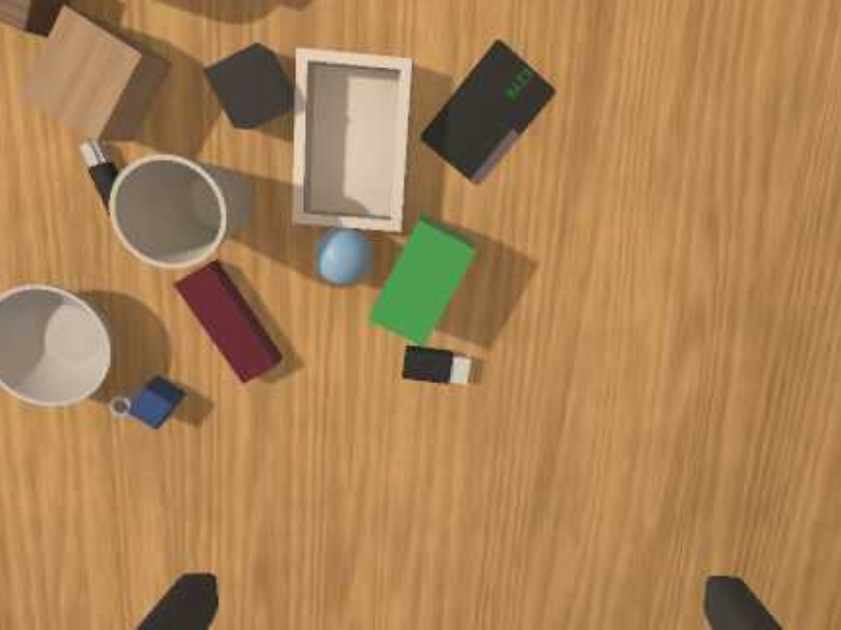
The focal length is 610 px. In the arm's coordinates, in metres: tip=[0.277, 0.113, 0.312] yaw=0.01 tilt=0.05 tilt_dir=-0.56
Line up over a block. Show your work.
Block: pixel (422, 281)
Where the gripper would land: (446, 281)
Gap right in the picture ≈ -0.016 m
Gap up in the picture ≈ 0.000 m
Picture right, in the arm's axes = (cos(yaw), sin(yaw)) = (cos(0.01), sin(0.01)) = (1.000, 0.010)
Picture up, in the arm's axes = (-sin(yaw), cos(yaw)) = (-0.010, 1.000)
Move = gap right × picture right + gap up × picture up = -0.016 × (1.000, 0.010) + 0.000 × (-0.010, 1.000) = (-0.016, 0.000) m
New position = tip + move = (0.277, 0.113) + (-0.016, 0.000) = (0.261, 0.113) m
Distance to move = √((-0.016)² + 0.000²) = 0.016 m
Lined up to begin with (within 0.02 m)? 0.016 < 0.02, so yes
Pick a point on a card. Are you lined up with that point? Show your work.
Card: pixel (488, 113)
Where the gripper would land: (446, 281)
Gap right in the picture ≈ 0.029 m
Gap up in the picture ≈ 0.109 m
Picture right, in the arm's axes = (cos(yaw), sin(yaw)) = (cos(0.01), sin(0.01)) = (1.000, 0.010)
Picture up, in the arm's axes = (-sin(yaw), cos(yaw)) = (-0.010, 1.000)
Move = gap right × picture right + gap up × picture up = 0.029 × (1.000, 0.010) + 0.109 × (-0.010, 1.000) = (0.028, 0.109) m
New position = tip + move = (0.277, 0.113) + (0.028, 0.109) = (0.305, 0.222) m
Distance to move = √(0.028² + 0.109²) = 0.113 m
Lined up (within 0.02 m)? 0.113 ≥ 0.02, so no
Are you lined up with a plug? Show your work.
Plug: pixel (435, 366)
Where the gripper would land: (446, 281)
Gap right in the picture ≈ -0.008 m
Gap up in the picture ≈ -0.073 m
Picture right, in the arm's axes = (cos(yaw), sin(yaw)) = (cos(0.01), sin(0.01)) = (1.000, 0.010)
Picture up, in the arm's axes = (-sin(yaw), cos(yaw)) = (-0.010, 1.000)
Move = gap right × picture right + gap up × picture up = -0.008 × (1.000, 0.010) + (-0.073) × (-0.010, 1.000) = (-0.007, -0.073) m
New position = tip + move = (0.277, 0.113) + (-0.007, -0.073) = (0.270, 0.040) m
Distance to move = √((-0.007)² + (-0.073)²) = 0.073 m
Lined up (within 0.02 m)? 0.073 ≥ 0.02, so no
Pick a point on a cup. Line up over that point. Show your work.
Cup: pixel (178, 209)
Where the gripper would land: (446, 281)
Gap right in the picture ≈ -0.180 m
Gap up in the picture ≈ 0.044 m
Picture right, in the arm's axes = (cos(yaw), sin(yaw)) = (cos(0.01), sin(0.01)) = (1.000, 0.010)
Picture up, in the arm's axes = (-sin(yaw), cos(yaw)) = (-0.010, 1.000)
Move = gap right × picture right + gap up × picture up = -0.180 × (1.000, 0.010) + 0.044 × (-0.010, 1.000) = (-0.180, 0.042) m
New position = tip + move = (0.277, 0.113) + (-0.180, 0.042) = (0.097, 0.155) m
Distance to move = √((-0.180)² + 0.042²) = 0.185 m
Lined up to begin with (within 0.02 m)? 0.185 ≥ 0.02, so no
